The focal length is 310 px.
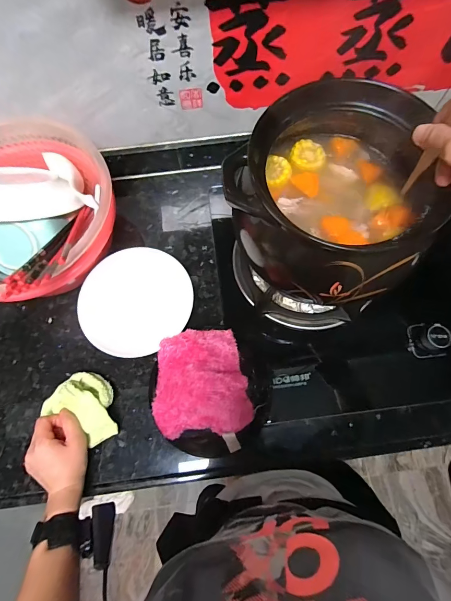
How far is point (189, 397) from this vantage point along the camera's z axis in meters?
0.400

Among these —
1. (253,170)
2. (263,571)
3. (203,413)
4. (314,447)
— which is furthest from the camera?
(314,447)

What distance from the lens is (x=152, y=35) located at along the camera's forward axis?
1.401 feet

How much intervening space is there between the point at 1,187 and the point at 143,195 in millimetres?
262

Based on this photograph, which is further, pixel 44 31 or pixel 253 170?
pixel 44 31

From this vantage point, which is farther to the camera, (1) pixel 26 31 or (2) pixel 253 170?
(1) pixel 26 31

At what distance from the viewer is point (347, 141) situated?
46.0 centimetres

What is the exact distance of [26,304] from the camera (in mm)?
556

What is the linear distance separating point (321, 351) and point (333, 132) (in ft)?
1.699

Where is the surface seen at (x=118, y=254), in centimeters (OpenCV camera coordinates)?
(-17.6, -7.6, 52.3)

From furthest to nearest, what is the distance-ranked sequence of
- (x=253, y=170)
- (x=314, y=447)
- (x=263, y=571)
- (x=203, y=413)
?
(x=314, y=447)
(x=203, y=413)
(x=253, y=170)
(x=263, y=571)

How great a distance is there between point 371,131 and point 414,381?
525mm

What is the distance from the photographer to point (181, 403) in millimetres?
397

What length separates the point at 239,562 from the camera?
0.228m

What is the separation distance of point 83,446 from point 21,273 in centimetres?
25.7

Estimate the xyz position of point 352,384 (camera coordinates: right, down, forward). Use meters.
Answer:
(0.315, 0.209, 0.771)

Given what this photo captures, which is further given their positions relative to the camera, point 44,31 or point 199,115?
point 199,115

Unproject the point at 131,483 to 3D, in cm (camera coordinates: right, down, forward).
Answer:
(-14.0, 27.4, 47.3)

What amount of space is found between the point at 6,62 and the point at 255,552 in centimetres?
64.6

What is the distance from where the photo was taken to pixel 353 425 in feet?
1.588

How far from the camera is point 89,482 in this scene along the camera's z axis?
474 mm

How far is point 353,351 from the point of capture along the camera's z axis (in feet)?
2.517

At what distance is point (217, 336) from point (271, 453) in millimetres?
200
